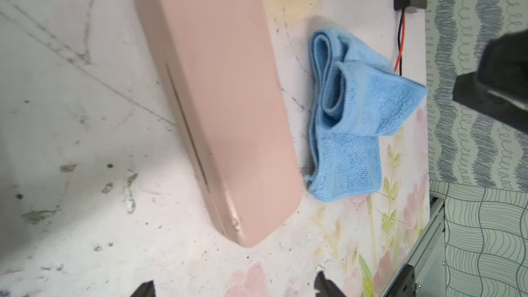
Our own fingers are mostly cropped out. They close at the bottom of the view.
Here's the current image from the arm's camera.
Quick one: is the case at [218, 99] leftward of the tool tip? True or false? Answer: true
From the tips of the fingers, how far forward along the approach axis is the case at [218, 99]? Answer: 7.4 cm
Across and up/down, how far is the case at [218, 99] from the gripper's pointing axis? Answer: 1.1 cm to the left, then 5.6 cm up
